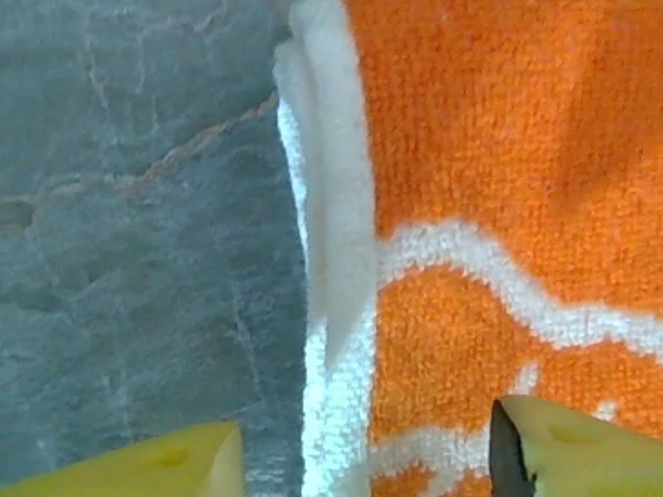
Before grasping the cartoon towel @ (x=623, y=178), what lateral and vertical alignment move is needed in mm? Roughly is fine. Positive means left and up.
[-40, 22]
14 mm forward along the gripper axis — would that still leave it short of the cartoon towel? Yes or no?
yes
